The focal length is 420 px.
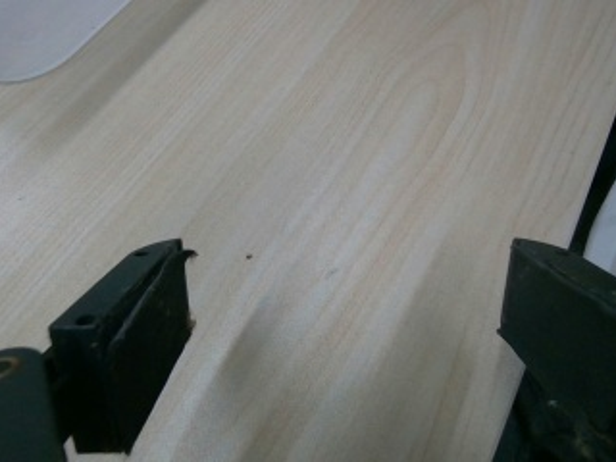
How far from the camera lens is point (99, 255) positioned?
0.463ft

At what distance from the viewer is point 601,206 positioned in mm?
133

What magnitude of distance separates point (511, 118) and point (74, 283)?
16.1 cm

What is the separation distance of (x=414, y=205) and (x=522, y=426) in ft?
0.229

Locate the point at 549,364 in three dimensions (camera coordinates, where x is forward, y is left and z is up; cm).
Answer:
(7.7, -4.5, -2.5)

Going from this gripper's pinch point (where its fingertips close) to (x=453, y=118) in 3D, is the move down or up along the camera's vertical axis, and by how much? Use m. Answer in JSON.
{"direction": "up", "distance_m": 0.048}

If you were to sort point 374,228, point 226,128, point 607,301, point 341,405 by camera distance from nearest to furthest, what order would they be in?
point 607,301, point 341,405, point 374,228, point 226,128

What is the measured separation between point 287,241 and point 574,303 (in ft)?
0.277

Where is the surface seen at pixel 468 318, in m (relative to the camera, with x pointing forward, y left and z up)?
(0.120, -0.046, -0.025)

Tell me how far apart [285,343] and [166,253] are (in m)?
0.051

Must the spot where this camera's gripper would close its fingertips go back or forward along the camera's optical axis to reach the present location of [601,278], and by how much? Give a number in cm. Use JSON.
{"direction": "back", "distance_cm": 4.1}

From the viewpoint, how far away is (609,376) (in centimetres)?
6.4

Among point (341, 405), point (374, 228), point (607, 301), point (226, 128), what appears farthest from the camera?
point (226, 128)

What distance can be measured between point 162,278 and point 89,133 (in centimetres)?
11.4

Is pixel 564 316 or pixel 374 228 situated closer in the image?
pixel 564 316

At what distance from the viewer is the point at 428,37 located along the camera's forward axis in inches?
6.69

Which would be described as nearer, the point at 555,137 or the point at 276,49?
the point at 555,137

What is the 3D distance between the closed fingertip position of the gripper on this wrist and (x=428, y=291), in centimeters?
2.9

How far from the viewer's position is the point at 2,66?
18.9 centimetres

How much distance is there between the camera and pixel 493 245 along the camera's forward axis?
129mm

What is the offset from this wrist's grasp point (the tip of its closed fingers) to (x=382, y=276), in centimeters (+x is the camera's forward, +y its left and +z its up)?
(1.4, -1.2, -0.6)

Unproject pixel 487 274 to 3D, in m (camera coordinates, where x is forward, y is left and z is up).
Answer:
(0.125, -0.054, -0.013)

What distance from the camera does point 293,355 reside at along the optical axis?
12.0 centimetres

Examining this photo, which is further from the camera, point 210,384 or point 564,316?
point 210,384

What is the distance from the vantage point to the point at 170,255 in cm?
8.6

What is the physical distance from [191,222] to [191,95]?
0.193 feet

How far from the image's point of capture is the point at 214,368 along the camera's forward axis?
0.396 ft
